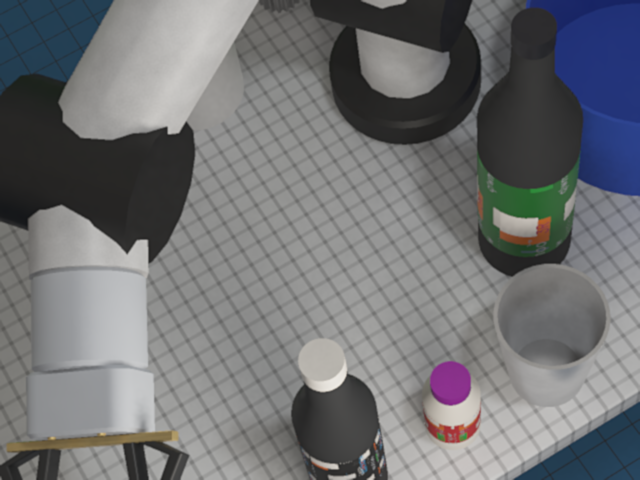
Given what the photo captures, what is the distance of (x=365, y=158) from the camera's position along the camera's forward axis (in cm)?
134.6

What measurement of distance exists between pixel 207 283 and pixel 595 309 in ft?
1.071

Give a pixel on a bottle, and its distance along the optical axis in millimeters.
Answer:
(528, 153), 1110 millimeters

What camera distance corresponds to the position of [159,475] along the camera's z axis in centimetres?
123.4

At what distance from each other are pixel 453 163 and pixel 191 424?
312 millimetres

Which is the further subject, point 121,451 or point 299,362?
point 121,451

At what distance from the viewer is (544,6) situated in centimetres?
132.2

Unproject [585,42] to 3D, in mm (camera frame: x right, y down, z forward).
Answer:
(231, -171, 1374)

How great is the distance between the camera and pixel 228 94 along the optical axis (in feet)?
4.440

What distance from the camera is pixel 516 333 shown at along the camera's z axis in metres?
1.223

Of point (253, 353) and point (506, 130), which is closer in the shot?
point (506, 130)

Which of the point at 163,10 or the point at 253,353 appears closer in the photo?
the point at 163,10

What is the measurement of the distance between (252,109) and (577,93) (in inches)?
11.04

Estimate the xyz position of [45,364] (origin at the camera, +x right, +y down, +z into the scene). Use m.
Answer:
(-0.168, 0.076, 0.968)

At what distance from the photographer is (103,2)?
98.88 inches

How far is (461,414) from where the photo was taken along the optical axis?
1.162 metres

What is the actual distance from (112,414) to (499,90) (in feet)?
1.175

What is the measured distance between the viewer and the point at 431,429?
3.937 feet
